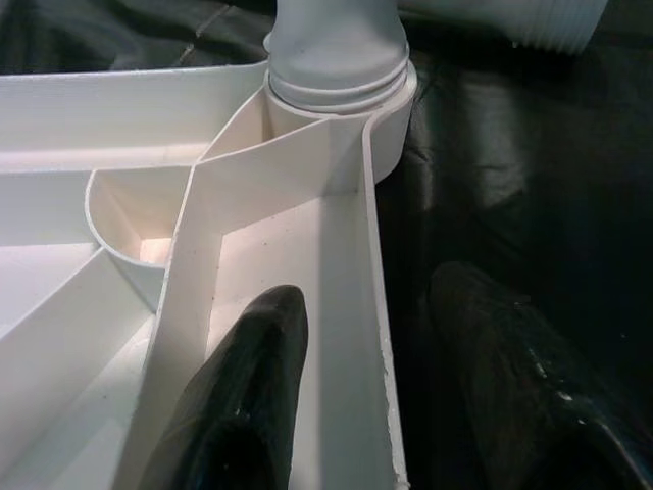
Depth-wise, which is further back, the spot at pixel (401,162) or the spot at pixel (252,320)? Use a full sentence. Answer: In terms of distance to the camera, between the spot at pixel (401,162) and the spot at pixel (252,320) the larger belongs to the spot at pixel (401,162).
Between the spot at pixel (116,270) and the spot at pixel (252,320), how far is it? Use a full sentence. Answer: As the crow flies, the spot at pixel (252,320) to the spot at pixel (116,270) is 0.085 m.
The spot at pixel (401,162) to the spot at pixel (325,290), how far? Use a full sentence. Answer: The real-world distance between the spot at pixel (401,162) and the spot at pixel (325,290) is approximately 0.074 m.
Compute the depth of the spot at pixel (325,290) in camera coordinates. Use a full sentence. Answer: Relative to the camera, the spot at pixel (325,290) sits at a depth of 0.147 m.
